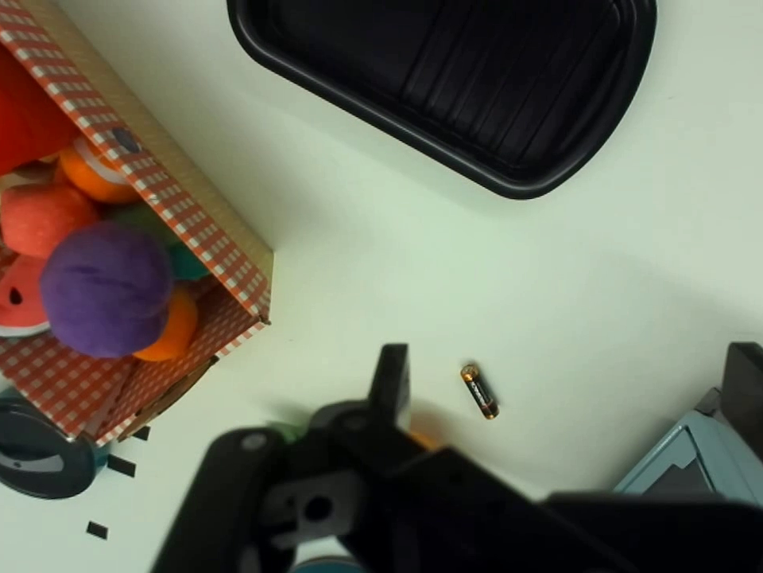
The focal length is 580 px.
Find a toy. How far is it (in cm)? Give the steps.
Location: (108, 279)
Edges: (86, 353), (127, 228)
Size in the image = √((127 − 86)² + (353 − 228)²) = 132 px
Actual size ≈ 7.5 cm
Distance = focal length × actual size / size in the image = 580 × 7.5 / 132 = 33.0 cm
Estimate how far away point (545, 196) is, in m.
0.416
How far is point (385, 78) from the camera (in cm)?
38.5
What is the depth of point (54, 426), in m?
0.495
